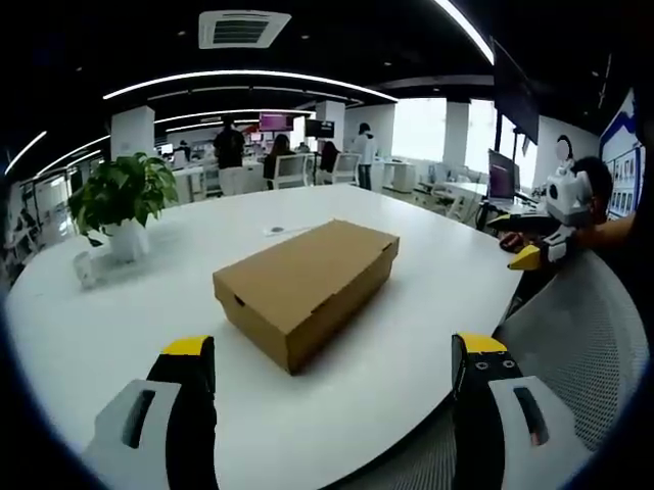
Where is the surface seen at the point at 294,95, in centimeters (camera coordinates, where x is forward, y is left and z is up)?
(541.3, 120.6, 451.7)

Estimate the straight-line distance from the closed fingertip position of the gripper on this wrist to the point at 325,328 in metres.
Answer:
0.146

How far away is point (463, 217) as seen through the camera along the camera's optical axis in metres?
2.361

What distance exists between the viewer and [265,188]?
119.84 inches

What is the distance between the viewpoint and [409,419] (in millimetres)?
174

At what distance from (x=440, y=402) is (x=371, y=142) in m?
3.966

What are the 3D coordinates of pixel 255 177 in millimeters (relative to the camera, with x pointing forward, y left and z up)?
(2913, 1143, 965)

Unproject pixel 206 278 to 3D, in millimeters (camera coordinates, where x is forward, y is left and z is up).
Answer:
(401, 272, -75)

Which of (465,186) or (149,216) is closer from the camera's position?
(149,216)

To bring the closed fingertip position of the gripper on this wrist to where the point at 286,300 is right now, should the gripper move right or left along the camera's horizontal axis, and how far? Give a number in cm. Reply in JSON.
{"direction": "left", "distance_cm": 5.1}

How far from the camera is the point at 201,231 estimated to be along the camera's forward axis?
0.616 meters

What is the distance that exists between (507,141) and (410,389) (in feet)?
16.971

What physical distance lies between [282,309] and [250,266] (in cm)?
10.1

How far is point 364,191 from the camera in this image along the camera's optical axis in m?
1.218

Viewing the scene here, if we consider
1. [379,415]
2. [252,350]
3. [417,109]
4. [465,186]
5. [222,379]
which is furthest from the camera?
[417,109]

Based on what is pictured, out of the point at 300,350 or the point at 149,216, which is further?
the point at 149,216

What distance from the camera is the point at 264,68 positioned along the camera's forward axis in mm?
3081

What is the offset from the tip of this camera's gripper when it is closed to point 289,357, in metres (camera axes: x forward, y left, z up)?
(0.088, 0.047, -0.077)

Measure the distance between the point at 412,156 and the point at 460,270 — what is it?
5444mm

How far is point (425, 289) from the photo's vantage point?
1.330 feet

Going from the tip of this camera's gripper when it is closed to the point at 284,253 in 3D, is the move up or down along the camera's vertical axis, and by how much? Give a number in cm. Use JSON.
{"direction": "up", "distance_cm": 3.4}

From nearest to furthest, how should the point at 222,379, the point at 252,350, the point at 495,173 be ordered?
1. the point at 222,379
2. the point at 252,350
3. the point at 495,173

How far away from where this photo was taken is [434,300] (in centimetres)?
37.3

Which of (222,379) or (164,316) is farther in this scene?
(164,316)

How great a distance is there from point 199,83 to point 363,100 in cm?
478.6

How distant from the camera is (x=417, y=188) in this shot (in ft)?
15.397

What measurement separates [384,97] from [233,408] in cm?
633.7
